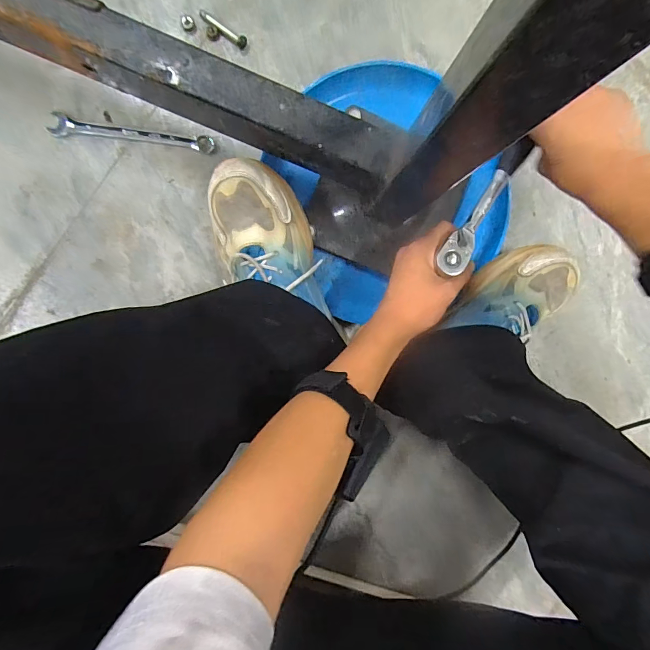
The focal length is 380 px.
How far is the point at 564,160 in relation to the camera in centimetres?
31.7

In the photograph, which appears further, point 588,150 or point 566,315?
point 566,315

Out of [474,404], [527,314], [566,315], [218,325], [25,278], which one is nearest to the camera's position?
[218,325]

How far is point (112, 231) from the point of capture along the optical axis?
45.0 cm

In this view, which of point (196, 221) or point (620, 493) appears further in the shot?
point (196, 221)

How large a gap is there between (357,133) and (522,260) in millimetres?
232

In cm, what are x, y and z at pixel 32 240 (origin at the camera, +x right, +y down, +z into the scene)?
(-33.9, -9.8, 44.3)

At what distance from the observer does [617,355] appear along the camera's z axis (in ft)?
1.65

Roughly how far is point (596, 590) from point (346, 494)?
7.88 inches

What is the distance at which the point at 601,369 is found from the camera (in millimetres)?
504

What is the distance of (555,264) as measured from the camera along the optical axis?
41.2cm

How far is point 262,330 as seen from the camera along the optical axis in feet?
1.02

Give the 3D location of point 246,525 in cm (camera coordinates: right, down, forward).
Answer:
(-3.9, 10.0, 19.0)

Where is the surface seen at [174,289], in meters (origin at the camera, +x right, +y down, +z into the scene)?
(-0.181, -0.043, 0.460)

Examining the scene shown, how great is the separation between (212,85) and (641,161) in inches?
13.27

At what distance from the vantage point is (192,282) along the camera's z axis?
1.516ft

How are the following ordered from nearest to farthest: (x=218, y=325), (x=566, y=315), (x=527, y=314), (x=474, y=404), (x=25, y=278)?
(x=218, y=325) → (x=474, y=404) → (x=527, y=314) → (x=25, y=278) → (x=566, y=315)

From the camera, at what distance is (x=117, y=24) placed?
1.026 feet

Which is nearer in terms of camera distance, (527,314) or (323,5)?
(527,314)

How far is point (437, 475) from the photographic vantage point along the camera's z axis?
50.3 centimetres

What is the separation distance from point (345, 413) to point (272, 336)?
0.09 meters

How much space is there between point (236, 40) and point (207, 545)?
19.79 inches

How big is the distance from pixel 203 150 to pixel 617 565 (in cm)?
54.8
